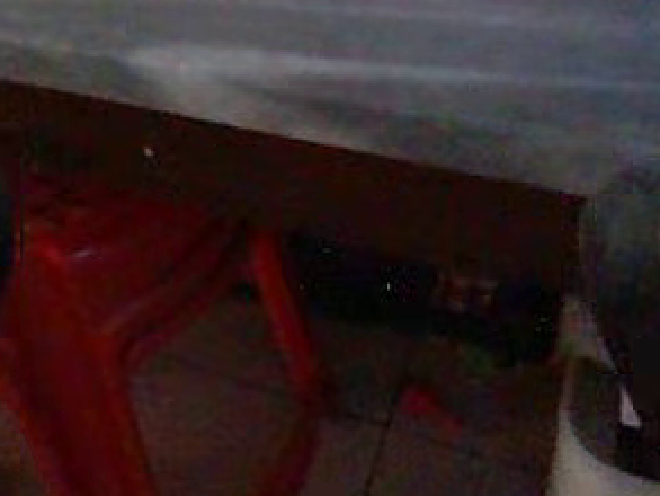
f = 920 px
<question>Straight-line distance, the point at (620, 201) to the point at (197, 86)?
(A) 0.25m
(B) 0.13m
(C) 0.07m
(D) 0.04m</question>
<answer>B</answer>
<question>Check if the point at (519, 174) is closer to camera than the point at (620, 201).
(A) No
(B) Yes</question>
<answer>A</answer>
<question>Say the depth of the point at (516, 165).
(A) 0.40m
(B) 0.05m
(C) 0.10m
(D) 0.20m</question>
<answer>D</answer>
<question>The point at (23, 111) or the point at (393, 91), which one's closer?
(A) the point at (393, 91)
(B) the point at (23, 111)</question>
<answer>A</answer>
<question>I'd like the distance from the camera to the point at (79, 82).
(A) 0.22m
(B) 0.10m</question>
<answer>A</answer>
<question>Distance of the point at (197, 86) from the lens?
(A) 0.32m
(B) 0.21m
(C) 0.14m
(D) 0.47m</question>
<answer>B</answer>
